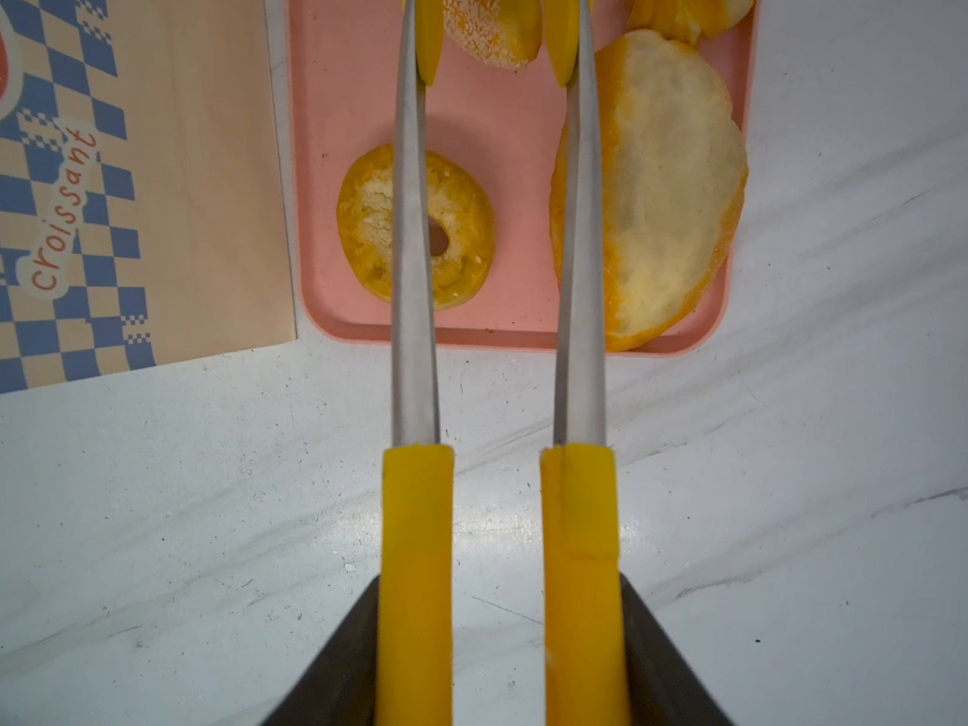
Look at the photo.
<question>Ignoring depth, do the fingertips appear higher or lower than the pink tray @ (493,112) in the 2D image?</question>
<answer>lower</answer>
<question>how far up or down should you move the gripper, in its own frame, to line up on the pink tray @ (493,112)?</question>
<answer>up 4.1in</answer>
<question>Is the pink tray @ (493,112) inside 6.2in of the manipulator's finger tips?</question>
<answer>no</answer>
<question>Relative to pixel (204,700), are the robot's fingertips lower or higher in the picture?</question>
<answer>higher</answer>
